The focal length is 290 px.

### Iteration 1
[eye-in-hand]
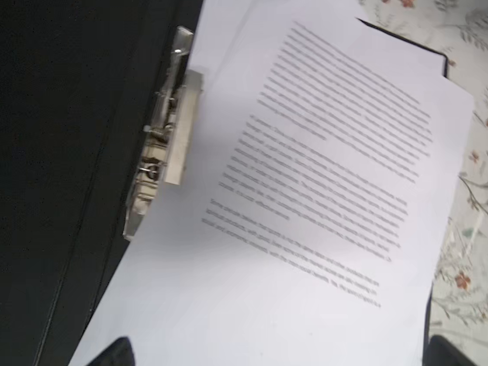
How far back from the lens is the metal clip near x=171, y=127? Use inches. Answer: roughly 7.7 inches

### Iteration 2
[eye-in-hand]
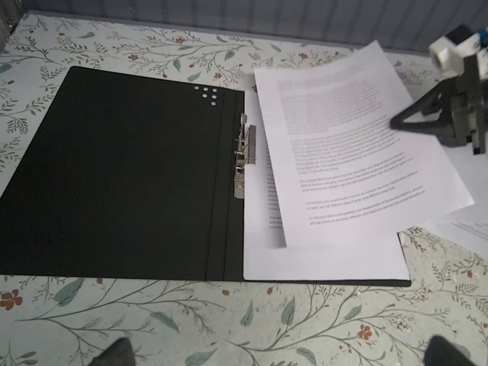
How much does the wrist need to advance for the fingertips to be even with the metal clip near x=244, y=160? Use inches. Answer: roughly 13.0 inches
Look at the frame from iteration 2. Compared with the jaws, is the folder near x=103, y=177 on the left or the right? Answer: left
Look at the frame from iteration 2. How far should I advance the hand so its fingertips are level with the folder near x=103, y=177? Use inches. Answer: roughly 10.8 inches
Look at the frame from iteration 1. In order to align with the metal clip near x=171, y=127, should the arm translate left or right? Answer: left
